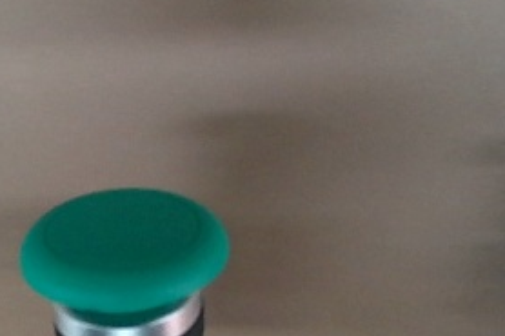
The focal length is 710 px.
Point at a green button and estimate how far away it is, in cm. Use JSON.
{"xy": [118, 256], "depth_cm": 12.8}
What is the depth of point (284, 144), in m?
0.250
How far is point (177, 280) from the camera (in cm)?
12.4
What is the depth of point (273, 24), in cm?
23.8
